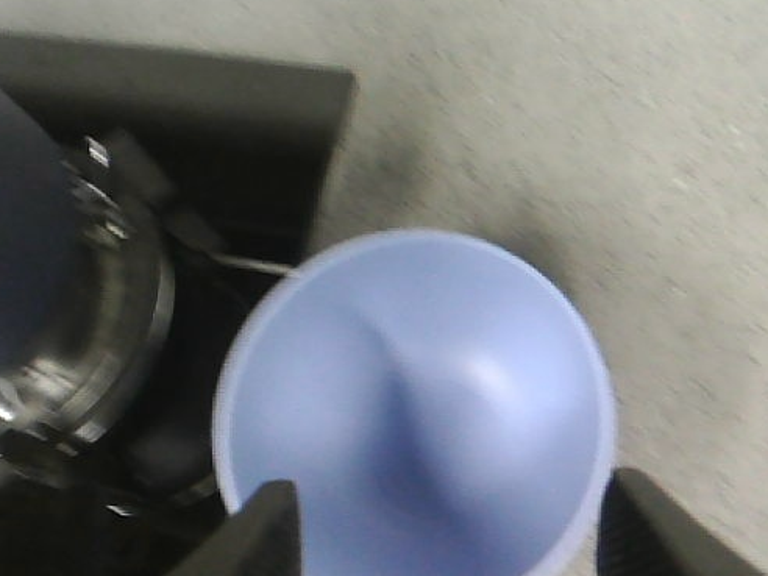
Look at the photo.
How far would my fingertips travel in a straight line to get to the lighter blue bowl at (416, 378), in centimetres?
Answer: 23.8 centimetres
